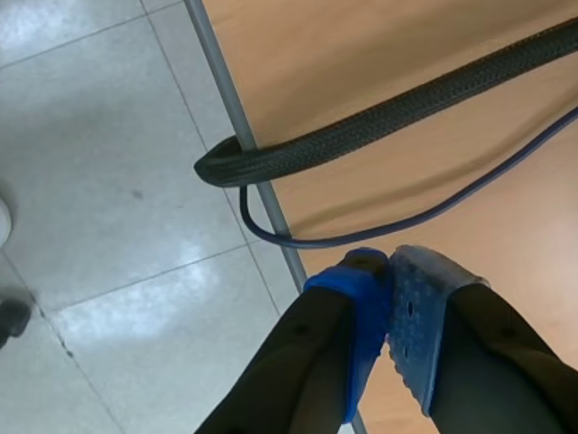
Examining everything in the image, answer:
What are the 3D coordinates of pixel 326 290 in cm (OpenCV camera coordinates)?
(0.7, 1.4, 10.8)

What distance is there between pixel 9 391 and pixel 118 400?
0.723ft

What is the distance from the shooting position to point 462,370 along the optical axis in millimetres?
95

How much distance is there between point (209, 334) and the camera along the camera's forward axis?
1.14 meters

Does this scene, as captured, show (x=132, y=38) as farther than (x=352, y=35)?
Yes

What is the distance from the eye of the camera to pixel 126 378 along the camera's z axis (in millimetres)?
1175

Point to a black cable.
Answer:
(448,87)

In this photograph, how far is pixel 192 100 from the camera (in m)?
0.97

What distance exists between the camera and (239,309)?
43.98 inches

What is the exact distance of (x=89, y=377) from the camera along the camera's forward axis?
1.17m

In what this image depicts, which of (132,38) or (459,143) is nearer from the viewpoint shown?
(459,143)

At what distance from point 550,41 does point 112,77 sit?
0.83m

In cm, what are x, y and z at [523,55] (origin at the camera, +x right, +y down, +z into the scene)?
(10.5, -7.2, 24.2)

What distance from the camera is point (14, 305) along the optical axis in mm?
1091

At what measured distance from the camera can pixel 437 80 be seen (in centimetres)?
25.0

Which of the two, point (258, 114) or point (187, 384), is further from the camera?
point (187, 384)

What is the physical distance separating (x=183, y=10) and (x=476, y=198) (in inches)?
29.33

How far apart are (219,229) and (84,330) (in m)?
0.35
